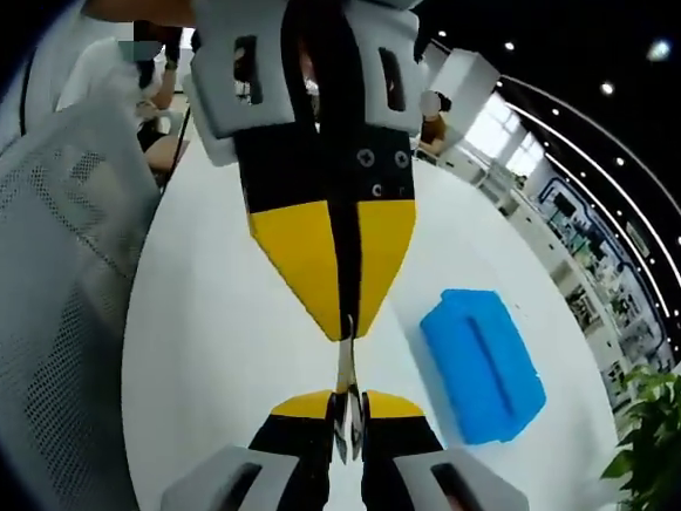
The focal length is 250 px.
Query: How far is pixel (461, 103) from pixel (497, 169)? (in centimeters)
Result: approx 174 centimeters
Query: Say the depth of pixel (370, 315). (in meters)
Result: 0.08 meters.
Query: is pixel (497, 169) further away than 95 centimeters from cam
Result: yep
